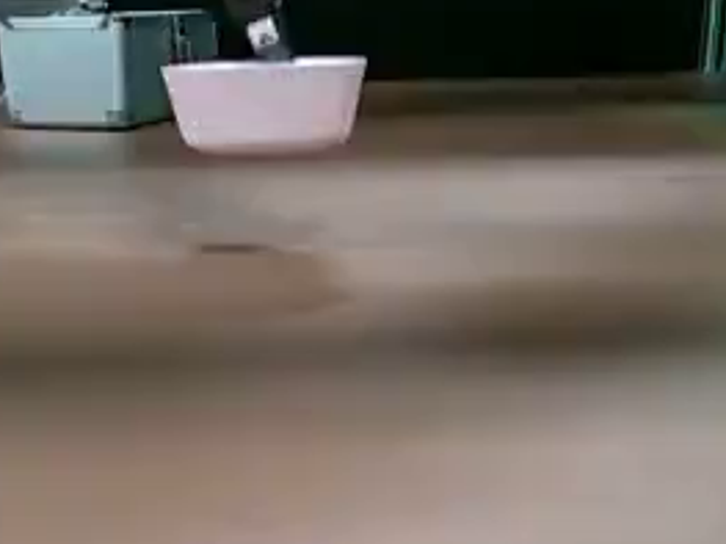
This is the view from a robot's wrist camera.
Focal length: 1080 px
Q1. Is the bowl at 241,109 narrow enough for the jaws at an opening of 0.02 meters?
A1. no

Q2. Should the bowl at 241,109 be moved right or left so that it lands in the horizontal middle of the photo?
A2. right

